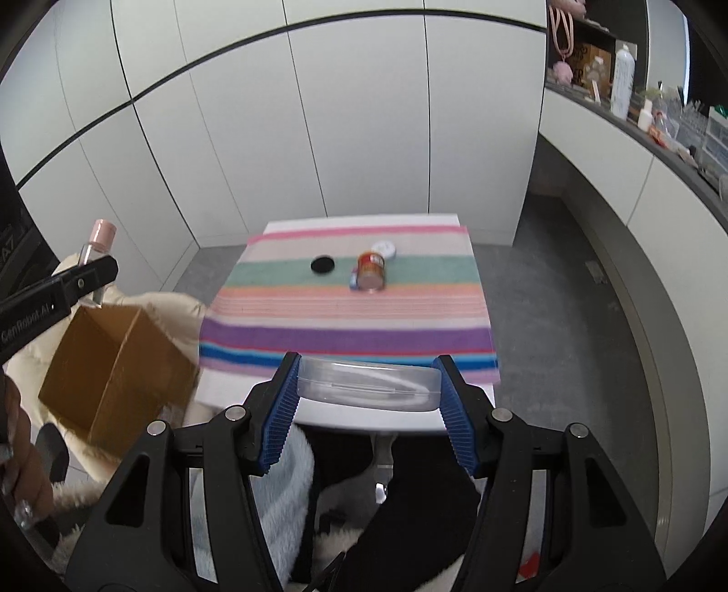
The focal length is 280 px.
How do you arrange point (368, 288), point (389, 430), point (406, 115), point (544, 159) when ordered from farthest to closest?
point (544, 159)
point (406, 115)
point (368, 288)
point (389, 430)

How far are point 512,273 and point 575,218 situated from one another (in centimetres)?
81.4

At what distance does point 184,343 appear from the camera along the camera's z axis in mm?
578

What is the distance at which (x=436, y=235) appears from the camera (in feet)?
2.194

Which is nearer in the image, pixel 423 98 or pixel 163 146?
pixel 423 98

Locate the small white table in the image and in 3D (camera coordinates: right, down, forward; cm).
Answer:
(364, 417), at (-0.2, 19.5, 41.3)

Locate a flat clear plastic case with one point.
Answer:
(369, 383)

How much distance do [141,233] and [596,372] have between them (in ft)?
7.125

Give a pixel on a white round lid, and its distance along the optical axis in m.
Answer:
[385, 249], 0.632 m

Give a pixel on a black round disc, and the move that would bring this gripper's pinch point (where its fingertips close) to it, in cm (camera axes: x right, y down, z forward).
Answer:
(322, 264), offset (-10.0, -10.3, 50.4)

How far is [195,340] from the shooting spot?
567 millimetres

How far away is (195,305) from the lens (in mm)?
540

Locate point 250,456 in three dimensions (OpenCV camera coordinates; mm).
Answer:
(-33, 47, 66)

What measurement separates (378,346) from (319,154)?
0.879 m

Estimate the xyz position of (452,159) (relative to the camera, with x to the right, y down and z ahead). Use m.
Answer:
(0.341, -0.526, 0.968)

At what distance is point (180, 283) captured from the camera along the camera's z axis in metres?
1.362

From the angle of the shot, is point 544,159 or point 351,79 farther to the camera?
point 544,159

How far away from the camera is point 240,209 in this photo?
4.245 feet

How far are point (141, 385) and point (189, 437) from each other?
459 millimetres

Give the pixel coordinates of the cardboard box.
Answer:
(91, 360)

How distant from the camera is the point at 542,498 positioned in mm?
584

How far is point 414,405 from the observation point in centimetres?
11.1
